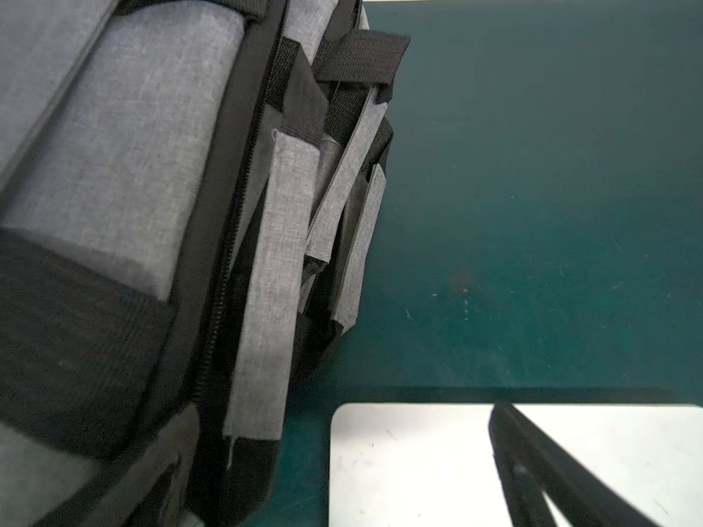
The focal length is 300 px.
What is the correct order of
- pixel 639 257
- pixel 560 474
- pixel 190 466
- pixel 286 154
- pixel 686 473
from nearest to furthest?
1. pixel 560 474
2. pixel 190 466
3. pixel 286 154
4. pixel 686 473
5. pixel 639 257

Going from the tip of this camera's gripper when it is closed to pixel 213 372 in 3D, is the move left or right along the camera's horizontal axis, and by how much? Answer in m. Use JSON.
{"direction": "left", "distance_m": 0.042}

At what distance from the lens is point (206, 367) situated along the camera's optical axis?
0.092 metres

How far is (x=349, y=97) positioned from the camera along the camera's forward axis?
0.168m

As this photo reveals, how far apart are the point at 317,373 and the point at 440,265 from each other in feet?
0.338

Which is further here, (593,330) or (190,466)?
(593,330)

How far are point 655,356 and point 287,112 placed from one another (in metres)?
0.245

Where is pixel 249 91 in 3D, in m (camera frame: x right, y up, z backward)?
(-0.040, 0.063, -0.113)

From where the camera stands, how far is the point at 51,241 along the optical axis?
8.4cm

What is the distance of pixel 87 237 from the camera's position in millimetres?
85

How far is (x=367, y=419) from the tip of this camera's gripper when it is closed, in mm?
76

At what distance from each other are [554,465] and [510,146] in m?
0.227

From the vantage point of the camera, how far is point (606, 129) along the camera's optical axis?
247 millimetres

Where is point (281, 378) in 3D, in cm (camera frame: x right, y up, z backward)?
(-2.3, -3.5, -9.7)

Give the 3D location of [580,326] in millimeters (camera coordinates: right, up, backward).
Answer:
(143, -37, -189)

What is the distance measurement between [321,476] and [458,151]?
0.227 metres

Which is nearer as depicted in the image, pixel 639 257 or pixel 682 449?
pixel 682 449

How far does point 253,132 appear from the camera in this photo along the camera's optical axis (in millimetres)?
111

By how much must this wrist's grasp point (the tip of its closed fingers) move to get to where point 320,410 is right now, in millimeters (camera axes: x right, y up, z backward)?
(-16, -30, -73)

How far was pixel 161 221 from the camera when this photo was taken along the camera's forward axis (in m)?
0.091

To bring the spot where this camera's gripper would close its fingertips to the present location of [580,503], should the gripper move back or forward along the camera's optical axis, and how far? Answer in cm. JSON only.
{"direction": "back", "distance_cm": 3.2}

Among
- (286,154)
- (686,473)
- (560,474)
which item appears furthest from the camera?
(686,473)

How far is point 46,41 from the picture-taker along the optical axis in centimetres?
9.8

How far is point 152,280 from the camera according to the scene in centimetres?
8.6

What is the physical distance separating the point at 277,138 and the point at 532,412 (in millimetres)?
186

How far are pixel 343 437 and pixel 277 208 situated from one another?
122 millimetres

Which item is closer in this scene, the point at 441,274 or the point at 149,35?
the point at 149,35
